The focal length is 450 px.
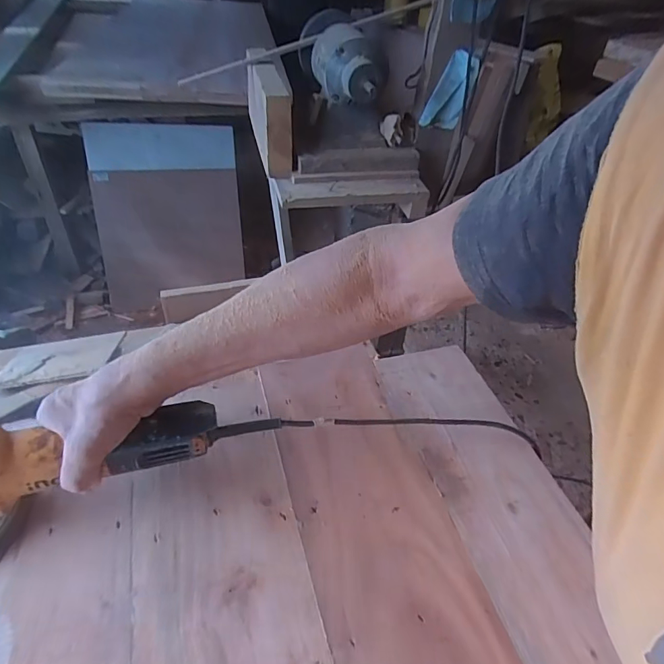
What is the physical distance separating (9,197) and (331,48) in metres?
1.664

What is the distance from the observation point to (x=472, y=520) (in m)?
0.472

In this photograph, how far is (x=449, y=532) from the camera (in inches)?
18.16

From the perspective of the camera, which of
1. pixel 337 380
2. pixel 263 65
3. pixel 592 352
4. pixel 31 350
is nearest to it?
pixel 592 352

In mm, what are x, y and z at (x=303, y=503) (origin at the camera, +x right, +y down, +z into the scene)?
(-30, 176, 467)

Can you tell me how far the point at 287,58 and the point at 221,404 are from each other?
822mm

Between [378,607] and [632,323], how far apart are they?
0.323 meters

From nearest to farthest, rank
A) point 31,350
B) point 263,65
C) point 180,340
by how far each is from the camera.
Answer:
1. point 180,340
2. point 31,350
3. point 263,65

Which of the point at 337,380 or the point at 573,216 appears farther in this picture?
the point at 337,380

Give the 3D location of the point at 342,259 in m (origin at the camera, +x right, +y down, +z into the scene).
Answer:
(0.009, -0.058, 0.363)

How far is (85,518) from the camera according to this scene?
44.0 centimetres

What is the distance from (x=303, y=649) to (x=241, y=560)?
0.092 m

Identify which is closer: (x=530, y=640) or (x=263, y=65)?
(x=530, y=640)

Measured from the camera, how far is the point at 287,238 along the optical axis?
1.101 m

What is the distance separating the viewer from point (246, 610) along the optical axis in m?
0.392

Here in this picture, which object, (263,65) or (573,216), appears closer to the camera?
(573,216)

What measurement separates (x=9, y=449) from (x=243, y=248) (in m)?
2.103

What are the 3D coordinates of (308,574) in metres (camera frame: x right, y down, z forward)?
(-0.022, 0.223, 0.418)

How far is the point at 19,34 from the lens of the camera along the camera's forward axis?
7.056ft

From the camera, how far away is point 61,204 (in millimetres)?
1852

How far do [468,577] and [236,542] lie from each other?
0.223 metres

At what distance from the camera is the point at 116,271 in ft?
6.638

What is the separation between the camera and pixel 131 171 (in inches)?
72.76
